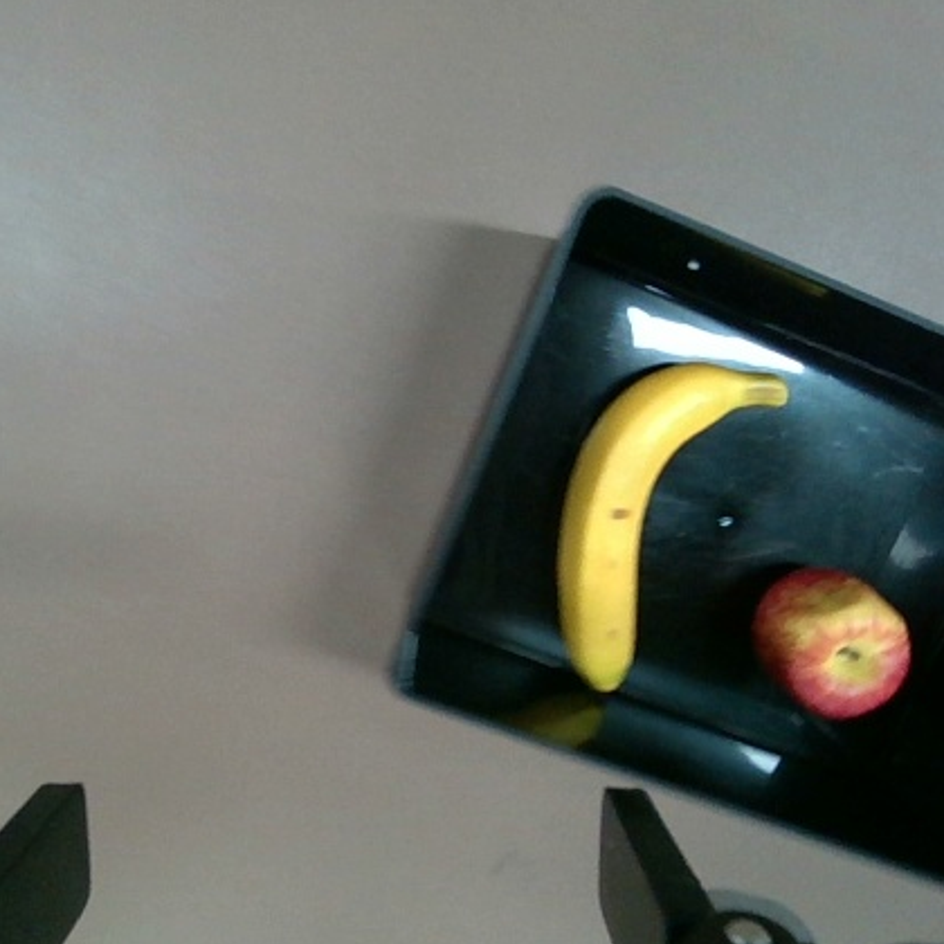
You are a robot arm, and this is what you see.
**Question:** Fingers closer to the tray @ (933, 466) or the apple @ (828, 634)?
**Answer:** The apple.

**Question:** The banana @ (668, 405), left of the hand or right of it?
**Answer:** Right.

**Question:** What is the up/down distance the TCP must travel in the tool frame to align with the banana @ (668, 405)? A rough figure will do.
**Answer:** Up: 9cm.

